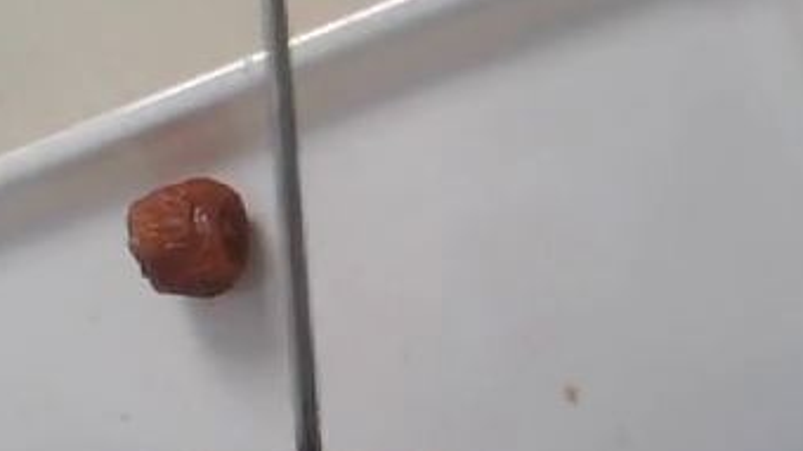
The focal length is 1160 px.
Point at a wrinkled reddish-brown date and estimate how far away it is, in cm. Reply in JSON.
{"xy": [190, 227], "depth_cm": 23.8}
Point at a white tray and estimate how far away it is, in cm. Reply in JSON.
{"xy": [629, 272], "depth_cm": 24.2}
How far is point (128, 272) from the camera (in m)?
0.263
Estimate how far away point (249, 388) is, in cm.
25.8
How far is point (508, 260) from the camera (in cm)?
24.7
